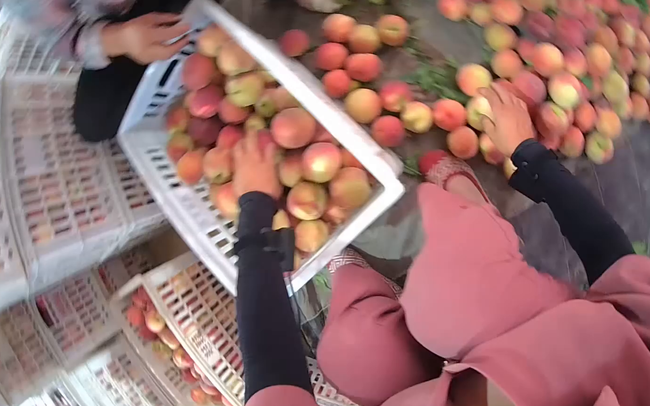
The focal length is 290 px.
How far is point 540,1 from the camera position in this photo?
1.140ft

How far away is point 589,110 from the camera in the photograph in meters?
0.40

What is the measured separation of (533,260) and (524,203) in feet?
0.51

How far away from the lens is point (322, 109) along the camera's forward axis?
0.40 metres

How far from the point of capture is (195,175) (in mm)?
599

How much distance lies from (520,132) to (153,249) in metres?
1.16

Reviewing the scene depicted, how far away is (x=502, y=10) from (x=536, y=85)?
17.5 centimetres

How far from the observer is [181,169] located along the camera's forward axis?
1.902 ft

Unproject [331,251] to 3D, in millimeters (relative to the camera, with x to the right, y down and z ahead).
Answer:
(8, 71, 418)

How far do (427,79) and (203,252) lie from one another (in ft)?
1.92

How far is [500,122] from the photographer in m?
0.39

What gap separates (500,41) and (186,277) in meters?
0.98

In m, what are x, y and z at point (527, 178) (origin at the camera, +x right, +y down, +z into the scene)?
(0.305, -0.034, 0.356)

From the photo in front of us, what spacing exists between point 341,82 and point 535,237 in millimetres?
589

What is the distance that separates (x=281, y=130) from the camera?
46.6 cm

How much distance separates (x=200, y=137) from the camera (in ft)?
1.89

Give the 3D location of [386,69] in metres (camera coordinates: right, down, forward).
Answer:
(0.135, -0.304, 0.596)

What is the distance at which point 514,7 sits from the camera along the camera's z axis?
384mm
